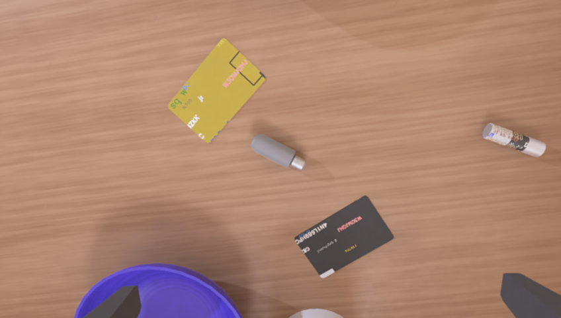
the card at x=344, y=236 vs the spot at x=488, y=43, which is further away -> the card at x=344, y=236
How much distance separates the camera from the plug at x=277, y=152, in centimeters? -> 33.0 centimeters
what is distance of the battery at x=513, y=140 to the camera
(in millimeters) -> 314 millimeters
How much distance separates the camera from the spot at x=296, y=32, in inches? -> 12.7 inches
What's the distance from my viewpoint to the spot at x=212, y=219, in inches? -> 14.6 inches
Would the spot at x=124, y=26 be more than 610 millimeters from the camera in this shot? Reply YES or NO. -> NO
